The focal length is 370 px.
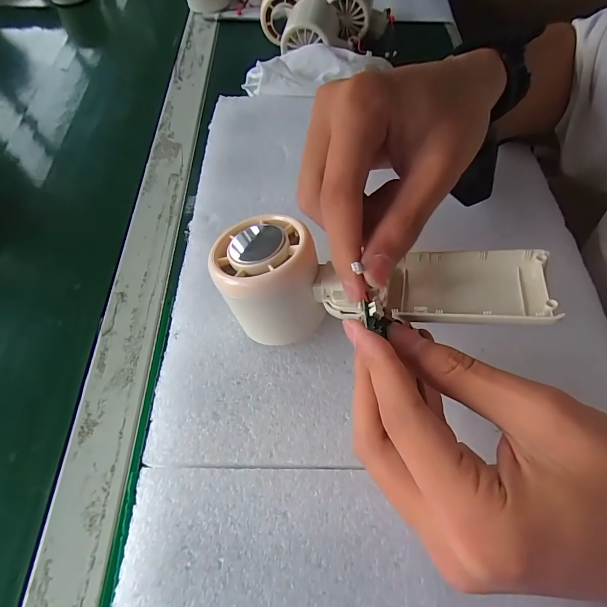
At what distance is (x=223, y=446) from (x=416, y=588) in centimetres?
11.0

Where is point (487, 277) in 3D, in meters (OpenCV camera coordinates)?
(0.092, -0.013, 0.187)

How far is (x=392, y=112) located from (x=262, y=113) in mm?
222

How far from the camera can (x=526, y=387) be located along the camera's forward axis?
0.134m

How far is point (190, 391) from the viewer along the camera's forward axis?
0.688ft

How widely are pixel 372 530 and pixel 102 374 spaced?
0.630ft

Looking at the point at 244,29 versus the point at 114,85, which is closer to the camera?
the point at 114,85

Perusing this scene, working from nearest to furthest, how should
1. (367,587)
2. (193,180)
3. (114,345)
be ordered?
(367,587) < (114,345) < (193,180)

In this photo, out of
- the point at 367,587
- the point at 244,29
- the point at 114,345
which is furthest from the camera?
the point at 244,29

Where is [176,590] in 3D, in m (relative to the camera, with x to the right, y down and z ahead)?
(-0.057, 0.127, 0.166)

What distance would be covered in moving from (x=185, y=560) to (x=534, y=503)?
149 millimetres

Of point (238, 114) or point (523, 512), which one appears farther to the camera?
point (238, 114)

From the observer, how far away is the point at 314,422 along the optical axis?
7.94 inches

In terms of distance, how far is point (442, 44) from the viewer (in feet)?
1.615

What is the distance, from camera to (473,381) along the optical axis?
142 millimetres

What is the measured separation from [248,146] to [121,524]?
28.6cm

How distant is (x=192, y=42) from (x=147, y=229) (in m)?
0.296

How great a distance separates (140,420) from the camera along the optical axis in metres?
0.237

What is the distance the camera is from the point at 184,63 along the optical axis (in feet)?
1.415

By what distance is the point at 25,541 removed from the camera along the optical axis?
0.208 meters

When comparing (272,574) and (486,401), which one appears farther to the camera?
(272,574)

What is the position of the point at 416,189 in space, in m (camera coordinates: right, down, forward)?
(0.050, -0.051, 0.165)

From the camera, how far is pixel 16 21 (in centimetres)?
54.2
